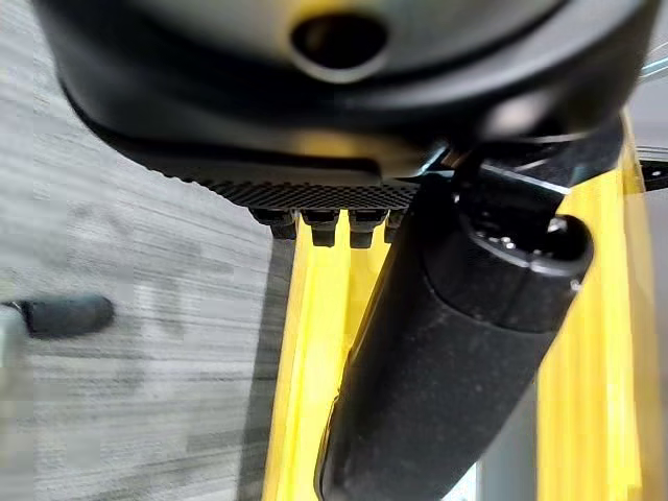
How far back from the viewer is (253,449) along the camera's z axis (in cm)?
63.8

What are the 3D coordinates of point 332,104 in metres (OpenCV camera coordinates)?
(-0.003, -0.026, 0.051)

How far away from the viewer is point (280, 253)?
2.342 feet

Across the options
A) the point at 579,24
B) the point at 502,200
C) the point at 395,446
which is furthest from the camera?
the point at 395,446

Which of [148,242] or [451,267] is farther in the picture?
[148,242]

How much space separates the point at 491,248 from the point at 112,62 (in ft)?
0.23

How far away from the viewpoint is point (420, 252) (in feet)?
0.24

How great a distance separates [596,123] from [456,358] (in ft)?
0.18

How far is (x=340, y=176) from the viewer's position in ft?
0.23

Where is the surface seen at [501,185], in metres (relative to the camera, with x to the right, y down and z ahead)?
(0.030, -0.016, 0.062)

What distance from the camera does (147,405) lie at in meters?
0.54

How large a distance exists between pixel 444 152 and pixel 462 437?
0.242 feet

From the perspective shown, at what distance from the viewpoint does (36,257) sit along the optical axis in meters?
0.47

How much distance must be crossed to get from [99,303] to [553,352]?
613 millimetres

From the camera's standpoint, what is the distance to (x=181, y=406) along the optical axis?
0.56 meters

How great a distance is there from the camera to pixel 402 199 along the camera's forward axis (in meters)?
0.09

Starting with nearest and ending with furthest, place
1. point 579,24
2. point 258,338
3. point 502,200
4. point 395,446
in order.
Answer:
point 579,24 → point 502,200 → point 395,446 → point 258,338

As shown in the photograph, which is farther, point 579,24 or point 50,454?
point 50,454

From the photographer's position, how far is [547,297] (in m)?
0.07

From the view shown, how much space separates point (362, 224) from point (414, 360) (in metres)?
0.07

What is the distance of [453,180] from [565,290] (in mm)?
33

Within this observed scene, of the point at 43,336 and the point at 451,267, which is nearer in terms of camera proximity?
the point at 451,267

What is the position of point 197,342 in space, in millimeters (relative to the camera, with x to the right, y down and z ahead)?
(-282, 148, 591)
